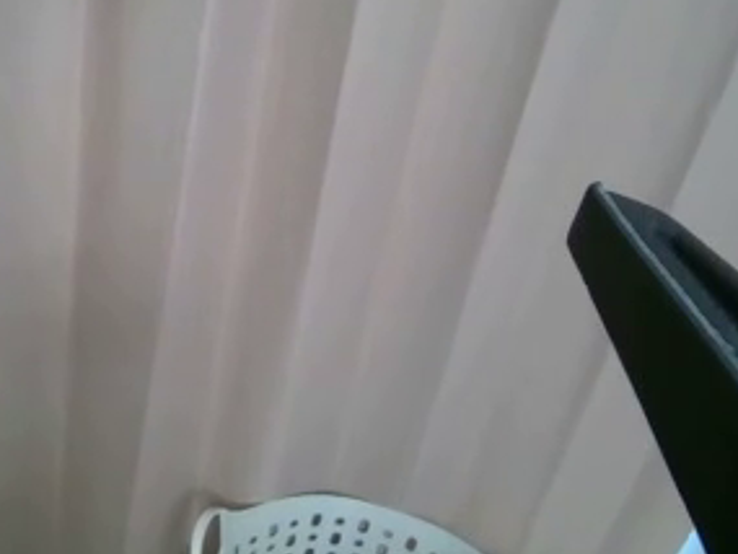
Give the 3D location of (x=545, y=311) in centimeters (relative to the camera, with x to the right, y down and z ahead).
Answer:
(19.9, 4.0, 104.8)

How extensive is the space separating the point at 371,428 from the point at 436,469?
0.115 meters

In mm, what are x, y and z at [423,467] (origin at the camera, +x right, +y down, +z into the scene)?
(70, 258, 1198)

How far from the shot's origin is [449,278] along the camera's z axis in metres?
1.010

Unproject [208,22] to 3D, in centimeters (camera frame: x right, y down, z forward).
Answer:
(-15.0, -24.1, 78.7)

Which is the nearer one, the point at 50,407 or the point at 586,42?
the point at 586,42

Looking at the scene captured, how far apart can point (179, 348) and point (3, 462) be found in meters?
0.323

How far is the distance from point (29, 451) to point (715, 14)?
3.159ft

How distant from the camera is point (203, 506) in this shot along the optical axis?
1225 millimetres

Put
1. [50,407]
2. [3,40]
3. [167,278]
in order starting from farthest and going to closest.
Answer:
[50,407] → [167,278] → [3,40]

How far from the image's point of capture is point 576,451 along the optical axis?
1186 mm

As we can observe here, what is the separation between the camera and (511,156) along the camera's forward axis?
918mm

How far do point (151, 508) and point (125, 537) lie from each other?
61 millimetres

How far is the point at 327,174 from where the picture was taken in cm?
90.2

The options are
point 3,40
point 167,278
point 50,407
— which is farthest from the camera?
point 50,407

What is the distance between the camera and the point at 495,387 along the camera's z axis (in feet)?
3.653

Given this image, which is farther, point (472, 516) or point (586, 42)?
point (472, 516)

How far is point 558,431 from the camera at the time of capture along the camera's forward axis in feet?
3.816

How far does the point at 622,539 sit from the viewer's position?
4.294 feet

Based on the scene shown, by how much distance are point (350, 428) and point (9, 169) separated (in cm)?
55.5

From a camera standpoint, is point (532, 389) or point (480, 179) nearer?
point (480, 179)

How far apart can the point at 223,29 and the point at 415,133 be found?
0.224 meters

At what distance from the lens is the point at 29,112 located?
855 mm
